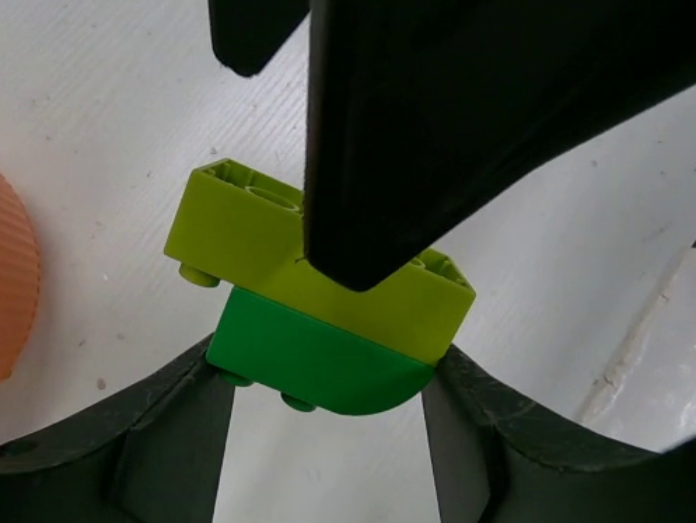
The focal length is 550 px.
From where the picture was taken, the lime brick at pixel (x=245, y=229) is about eleven centimetres away.
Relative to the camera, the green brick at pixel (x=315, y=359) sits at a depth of twelve centimetres.
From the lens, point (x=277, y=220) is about eleven centimetres away.
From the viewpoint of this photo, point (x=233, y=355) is twelve centimetres away.
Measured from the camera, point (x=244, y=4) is thirteen centimetres away.
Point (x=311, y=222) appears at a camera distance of seven centimetres.
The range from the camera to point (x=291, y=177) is twenty-nine centimetres.
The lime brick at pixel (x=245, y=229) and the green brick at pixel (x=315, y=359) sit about three centimetres from each other.
